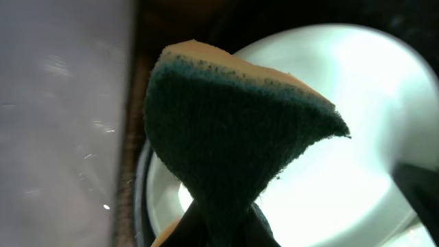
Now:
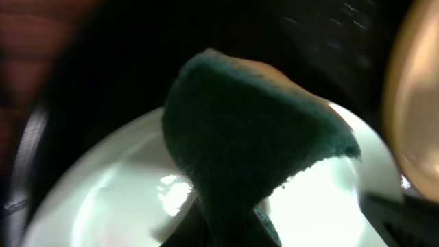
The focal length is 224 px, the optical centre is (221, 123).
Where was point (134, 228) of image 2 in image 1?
hidden
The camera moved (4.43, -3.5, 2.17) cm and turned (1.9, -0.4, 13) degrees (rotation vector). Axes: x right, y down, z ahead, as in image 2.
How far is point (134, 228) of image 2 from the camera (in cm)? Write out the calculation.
In image 1: hidden, so can't triangulate
Depth by eye ≈ 11.1 cm
